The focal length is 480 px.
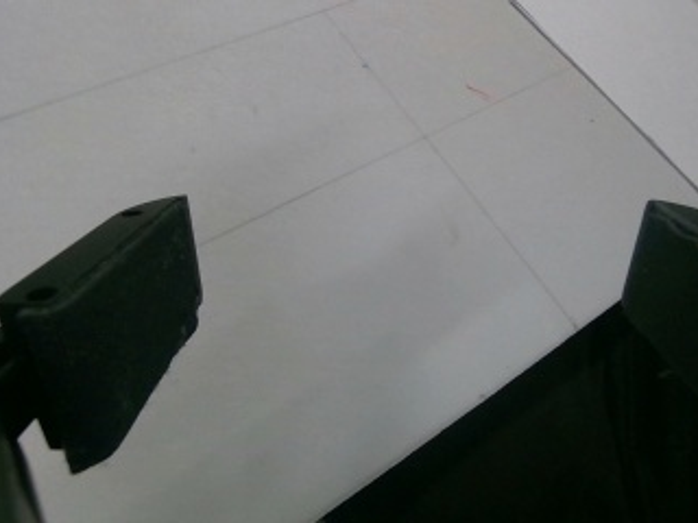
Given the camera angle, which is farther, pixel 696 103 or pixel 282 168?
pixel 696 103

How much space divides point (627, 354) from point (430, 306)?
8.1 centimetres

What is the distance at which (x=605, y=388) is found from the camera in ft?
0.57

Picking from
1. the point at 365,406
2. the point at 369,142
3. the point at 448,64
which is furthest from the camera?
the point at 448,64

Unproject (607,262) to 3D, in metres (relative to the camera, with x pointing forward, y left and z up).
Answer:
(0.196, -0.111, 0.000)

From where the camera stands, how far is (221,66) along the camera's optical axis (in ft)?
0.73

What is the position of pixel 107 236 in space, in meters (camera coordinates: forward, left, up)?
(0.077, 0.038, 0.004)

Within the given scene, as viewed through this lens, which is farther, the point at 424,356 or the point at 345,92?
the point at 345,92

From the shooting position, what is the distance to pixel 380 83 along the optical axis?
0.738 ft

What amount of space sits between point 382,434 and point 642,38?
25.7 cm

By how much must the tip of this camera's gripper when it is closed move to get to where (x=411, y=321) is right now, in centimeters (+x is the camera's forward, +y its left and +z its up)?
(7.1, -1.2, -2.7)

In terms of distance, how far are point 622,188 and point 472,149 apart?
73mm

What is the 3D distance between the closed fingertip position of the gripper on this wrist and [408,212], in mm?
93

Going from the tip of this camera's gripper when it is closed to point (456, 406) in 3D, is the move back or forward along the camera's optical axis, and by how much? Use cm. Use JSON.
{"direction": "forward", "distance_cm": 5.9}

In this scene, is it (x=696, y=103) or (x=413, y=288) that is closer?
(x=413, y=288)

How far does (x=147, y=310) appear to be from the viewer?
78mm

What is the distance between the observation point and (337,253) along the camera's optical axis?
187mm

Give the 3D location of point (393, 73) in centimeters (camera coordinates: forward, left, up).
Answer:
(22.9, -2.2, 9.2)

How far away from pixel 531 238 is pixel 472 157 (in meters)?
0.04

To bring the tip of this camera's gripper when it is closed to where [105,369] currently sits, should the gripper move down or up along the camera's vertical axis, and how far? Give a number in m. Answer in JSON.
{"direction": "down", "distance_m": 0.020}

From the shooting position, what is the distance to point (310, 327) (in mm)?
174

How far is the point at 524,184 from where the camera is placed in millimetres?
208

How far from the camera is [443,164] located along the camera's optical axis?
0.21 m

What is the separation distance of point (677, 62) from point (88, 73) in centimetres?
29.8

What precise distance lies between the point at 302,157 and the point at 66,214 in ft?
0.30

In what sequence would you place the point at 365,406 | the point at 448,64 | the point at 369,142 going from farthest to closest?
the point at 448,64, the point at 369,142, the point at 365,406

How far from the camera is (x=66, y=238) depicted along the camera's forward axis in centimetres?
18.0
